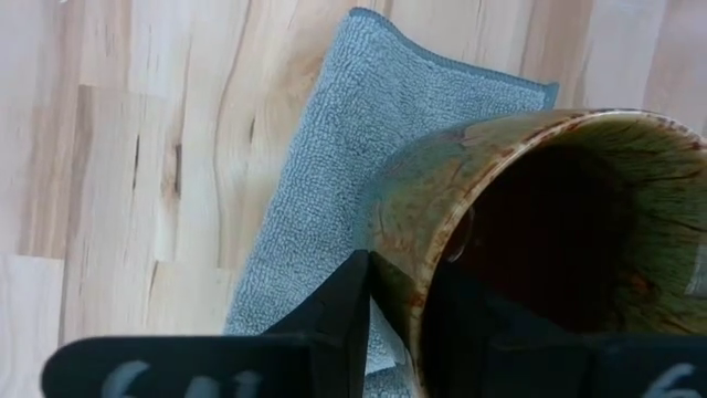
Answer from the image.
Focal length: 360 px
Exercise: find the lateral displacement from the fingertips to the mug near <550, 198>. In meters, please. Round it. right: 0.07 m
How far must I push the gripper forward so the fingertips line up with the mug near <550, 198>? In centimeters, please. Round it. 4 cm
